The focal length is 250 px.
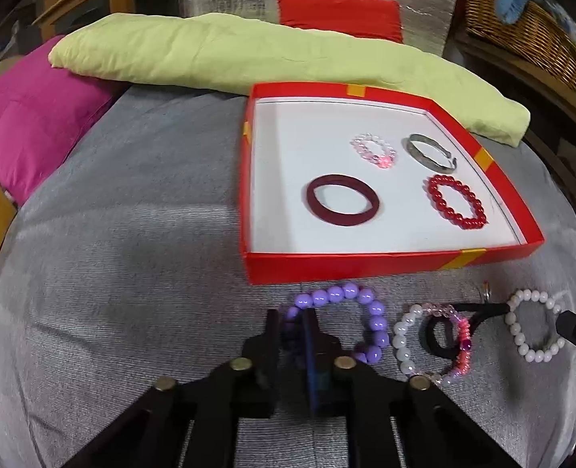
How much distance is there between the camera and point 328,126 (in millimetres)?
248

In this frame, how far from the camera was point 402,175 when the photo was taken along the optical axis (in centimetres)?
20.0

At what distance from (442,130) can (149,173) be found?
36.9cm

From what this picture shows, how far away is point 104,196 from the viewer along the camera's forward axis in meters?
0.18

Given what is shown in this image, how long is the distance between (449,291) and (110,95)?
1.688 ft

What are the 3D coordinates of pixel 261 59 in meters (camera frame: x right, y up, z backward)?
(-0.033, 0.225, -0.257)

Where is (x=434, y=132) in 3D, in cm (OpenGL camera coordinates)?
(19.8, 14.2, -27.3)

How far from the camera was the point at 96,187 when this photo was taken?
19.0cm

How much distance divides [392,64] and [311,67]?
0.15 metres

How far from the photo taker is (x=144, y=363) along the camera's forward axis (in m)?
0.10

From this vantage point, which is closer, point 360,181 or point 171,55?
point 360,181

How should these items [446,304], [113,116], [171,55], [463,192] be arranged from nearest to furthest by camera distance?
1. [446,304]
2. [463,192]
3. [171,55]
4. [113,116]

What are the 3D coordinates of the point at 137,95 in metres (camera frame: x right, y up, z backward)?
(-0.240, 0.229, -0.296)

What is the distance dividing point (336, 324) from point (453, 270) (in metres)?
0.10

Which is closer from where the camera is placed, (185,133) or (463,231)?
(463,231)

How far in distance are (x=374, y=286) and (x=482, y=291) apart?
92 millimetres

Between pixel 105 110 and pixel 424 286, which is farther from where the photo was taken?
pixel 105 110

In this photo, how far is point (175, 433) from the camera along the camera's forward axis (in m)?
0.05

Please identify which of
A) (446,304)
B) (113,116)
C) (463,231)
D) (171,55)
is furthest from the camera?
(113,116)

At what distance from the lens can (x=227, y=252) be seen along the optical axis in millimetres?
151

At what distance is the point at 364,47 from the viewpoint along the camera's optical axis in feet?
0.97

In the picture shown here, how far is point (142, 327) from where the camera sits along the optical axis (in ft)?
0.38

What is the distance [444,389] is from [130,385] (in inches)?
6.89
